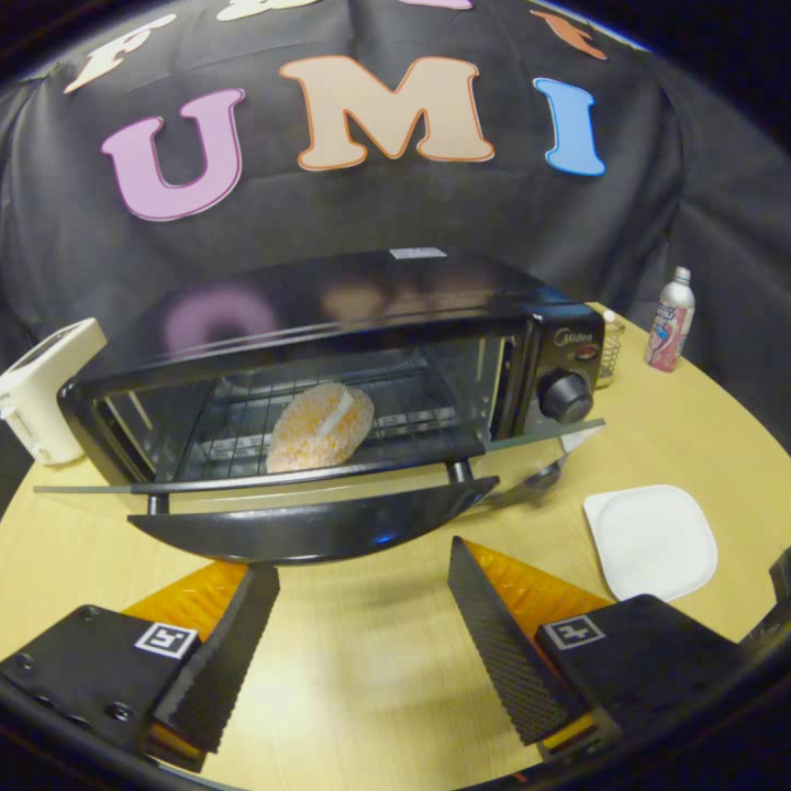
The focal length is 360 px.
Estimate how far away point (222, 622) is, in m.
0.08
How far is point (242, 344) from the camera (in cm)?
16.0
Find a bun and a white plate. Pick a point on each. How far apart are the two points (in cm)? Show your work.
Bun: pixel (319, 427), depth ~ 22.0 cm
White plate: pixel (649, 541), depth ~ 21.8 cm
Gap across the image ~ 29.7 cm
Depth gap = 22.0 - 21.8 = 0.2 cm
Distance = sqrt(gap across the image**2 + depth gap**2) = sqrt(29.7**2 + 0.2**2) = 29.7 cm
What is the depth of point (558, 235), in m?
0.58
